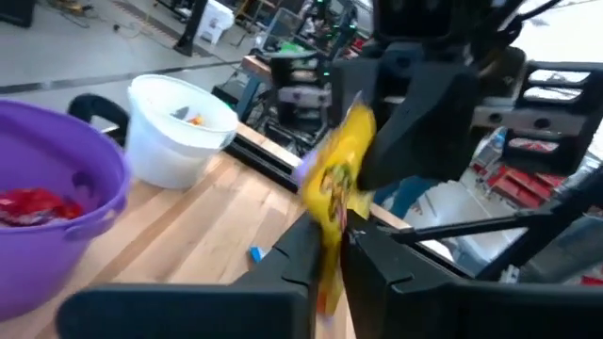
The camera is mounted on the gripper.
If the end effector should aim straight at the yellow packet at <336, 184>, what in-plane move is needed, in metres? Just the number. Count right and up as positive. [+0.000, +0.019]
